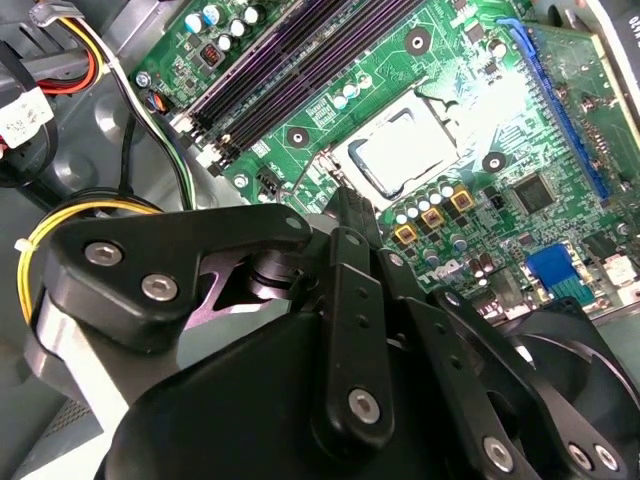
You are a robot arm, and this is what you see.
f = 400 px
Work out whether the cpu at <405, 150> or the surface at <96, 273> is the more distant one.
Answer: The cpu at <405, 150> is farther.
is the surface at <414, 63> behind the surface at <317, 379> depth-wise
Answer: Yes
How far back from the lens is the surface at <610, 400>?
Answer: The surface at <610, 400> sits about 6.2 in away.
If I'm looking through this camera, how far away is the surface at <221, 376>?
Answer: 2.6 in, roughly.
Give the depth of the surface at <574, 189> relative to the camera.
Answer: I'd say 8.5 in.
More than 3 in between the camera and the surface at <561, 120>?
Answer: Yes
